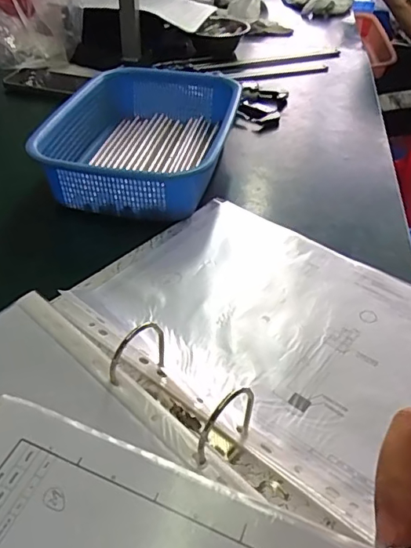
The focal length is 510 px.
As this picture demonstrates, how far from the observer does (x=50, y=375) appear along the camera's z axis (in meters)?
0.345

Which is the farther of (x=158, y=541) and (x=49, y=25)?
(x=49, y=25)

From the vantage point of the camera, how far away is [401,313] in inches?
17.87

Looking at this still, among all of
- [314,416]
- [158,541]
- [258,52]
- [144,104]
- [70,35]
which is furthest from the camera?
[258,52]

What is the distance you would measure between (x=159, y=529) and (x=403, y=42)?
1.539 meters

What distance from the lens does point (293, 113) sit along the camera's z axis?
782 millimetres

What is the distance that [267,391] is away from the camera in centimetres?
38.8

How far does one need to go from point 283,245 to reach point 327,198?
4.69 inches

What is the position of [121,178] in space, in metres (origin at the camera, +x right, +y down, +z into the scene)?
(-0.085, -0.097, 0.509)

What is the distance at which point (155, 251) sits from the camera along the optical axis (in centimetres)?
51.6

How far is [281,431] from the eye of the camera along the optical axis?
0.362 m

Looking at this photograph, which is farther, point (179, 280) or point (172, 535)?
point (179, 280)

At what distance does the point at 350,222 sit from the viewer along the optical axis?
57.0 cm

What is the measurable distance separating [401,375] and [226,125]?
0.341m

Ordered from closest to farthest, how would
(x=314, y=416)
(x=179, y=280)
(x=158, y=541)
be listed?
(x=158, y=541), (x=314, y=416), (x=179, y=280)

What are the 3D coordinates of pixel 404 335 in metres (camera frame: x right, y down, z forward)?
(0.167, 0.051, 0.435)

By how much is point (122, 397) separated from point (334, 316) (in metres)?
0.204

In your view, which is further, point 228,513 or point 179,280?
point 179,280

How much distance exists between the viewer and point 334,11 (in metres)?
1.240

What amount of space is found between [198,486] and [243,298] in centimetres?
21.5

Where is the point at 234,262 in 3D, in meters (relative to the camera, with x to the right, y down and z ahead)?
(0.029, -0.012, 0.502)

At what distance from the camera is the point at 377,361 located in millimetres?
412

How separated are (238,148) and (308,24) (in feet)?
2.242
